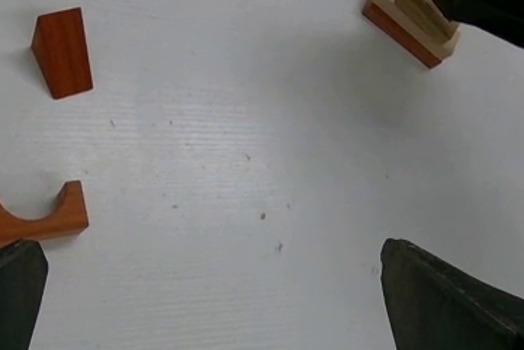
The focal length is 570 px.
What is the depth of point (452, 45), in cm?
51.6
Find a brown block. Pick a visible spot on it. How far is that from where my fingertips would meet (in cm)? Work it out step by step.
Where the fingertips would meet: pixel (209, 250), depth ≈ 14.9 cm
Brown block: pixel (58, 42), depth ≈ 36.5 cm
Ahead = object depth - fingertip depth = 36.5 - 14.9 = 21.6 cm
Right of the fingertips ≈ -10.6 cm
Down from the fingertips ≈ -11.0 cm
Distance = √(ahead² + right² + down²) = √(21.6² + (-10.6)² + (-11.0)²) = 26.5 cm
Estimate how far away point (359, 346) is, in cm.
43.9
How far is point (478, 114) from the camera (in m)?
0.554
